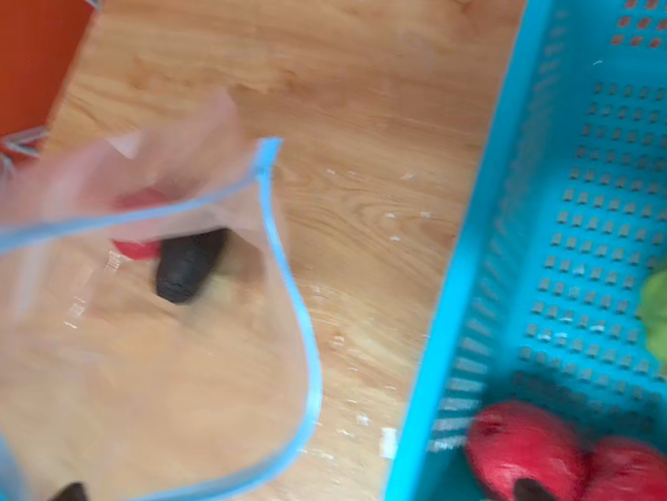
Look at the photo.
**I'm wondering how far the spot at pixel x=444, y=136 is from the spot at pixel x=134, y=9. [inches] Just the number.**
15.4

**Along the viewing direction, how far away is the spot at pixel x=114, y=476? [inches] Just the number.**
15.4

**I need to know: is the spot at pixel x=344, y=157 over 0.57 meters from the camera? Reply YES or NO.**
NO

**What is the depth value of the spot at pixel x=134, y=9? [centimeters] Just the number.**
50.2

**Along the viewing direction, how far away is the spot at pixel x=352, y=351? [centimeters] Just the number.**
35.1

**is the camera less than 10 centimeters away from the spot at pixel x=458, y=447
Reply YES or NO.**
NO

